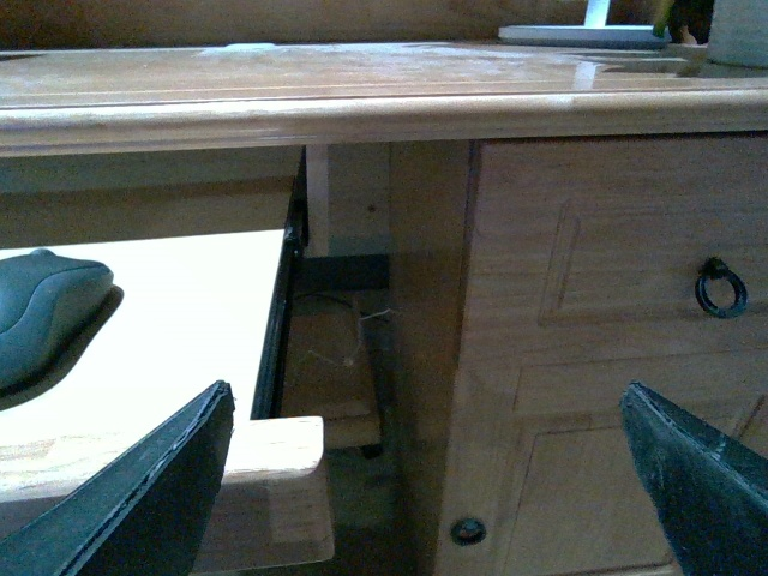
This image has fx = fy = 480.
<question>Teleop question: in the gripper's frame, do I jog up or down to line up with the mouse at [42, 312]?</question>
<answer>down</answer>
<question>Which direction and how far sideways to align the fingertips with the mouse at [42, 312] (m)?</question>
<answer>0.149 meters to the left</answer>
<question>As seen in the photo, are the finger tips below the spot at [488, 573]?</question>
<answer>no</answer>
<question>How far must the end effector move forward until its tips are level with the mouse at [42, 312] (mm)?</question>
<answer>88 millimeters</answer>
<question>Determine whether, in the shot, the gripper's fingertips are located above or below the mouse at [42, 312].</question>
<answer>below</answer>
